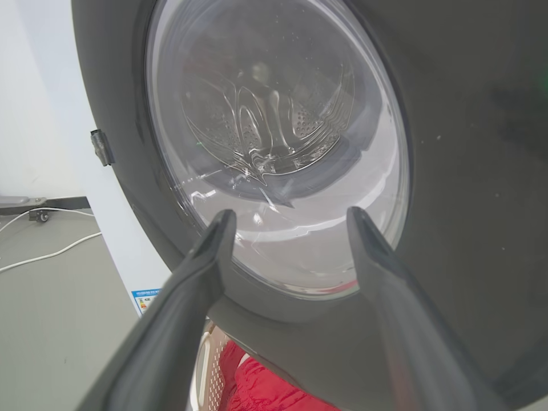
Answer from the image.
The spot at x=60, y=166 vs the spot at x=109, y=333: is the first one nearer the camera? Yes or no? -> no
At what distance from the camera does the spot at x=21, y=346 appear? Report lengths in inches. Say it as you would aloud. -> twenty-six inches
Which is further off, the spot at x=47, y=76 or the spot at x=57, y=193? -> the spot at x=57, y=193
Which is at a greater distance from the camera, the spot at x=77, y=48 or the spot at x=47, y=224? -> the spot at x=47, y=224
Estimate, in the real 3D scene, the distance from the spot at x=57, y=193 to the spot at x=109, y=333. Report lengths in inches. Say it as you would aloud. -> twenty-seven inches
